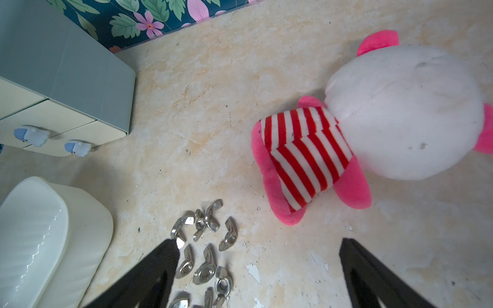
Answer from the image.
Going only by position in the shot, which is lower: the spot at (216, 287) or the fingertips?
the spot at (216, 287)
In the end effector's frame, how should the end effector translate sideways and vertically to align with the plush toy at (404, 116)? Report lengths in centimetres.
right by 10.8cm, then up by 5.4cm
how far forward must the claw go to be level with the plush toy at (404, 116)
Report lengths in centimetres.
5.9cm
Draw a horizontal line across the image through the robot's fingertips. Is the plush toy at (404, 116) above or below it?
above
